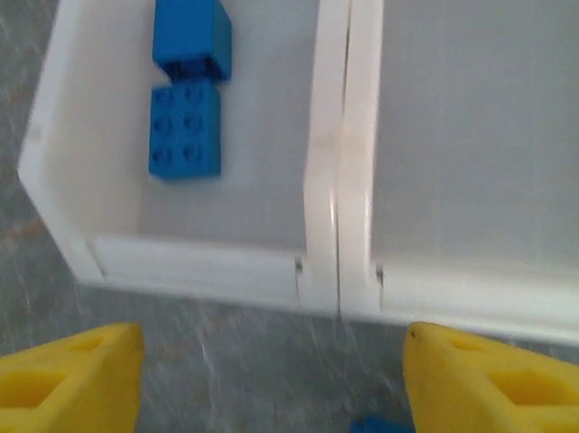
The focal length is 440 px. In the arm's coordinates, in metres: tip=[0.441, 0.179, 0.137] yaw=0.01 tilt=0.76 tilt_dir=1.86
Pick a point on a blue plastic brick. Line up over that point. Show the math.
Blue plastic brick: at (192, 27)
Where the gripper would land: (338, 320)
Gap right in the image ≈ -0.063 m
Gap up in the image ≈ 0.140 m
Image right, in the arm's axes = (cos(yaw), sin(yaw)) = (cos(0.01), sin(0.01)) = (1.000, 0.010)
Image up, in the arm's axes = (-sin(yaw), cos(yaw)) = (-0.010, 1.000)
Move = gap right · image right + gap up · image up = -0.063 · (1.000, 0.010) + 0.140 · (-0.010, 1.000) = (-0.064, 0.139) m
New position = tip + move = (0.441, 0.179) + (-0.064, 0.139) = (0.377, 0.318) m
Distance to move = √((-0.064)² + 0.139²) = 0.153 m
Lined up before moving (within 0.02 m)? 0.153 ≥ 0.02, so no
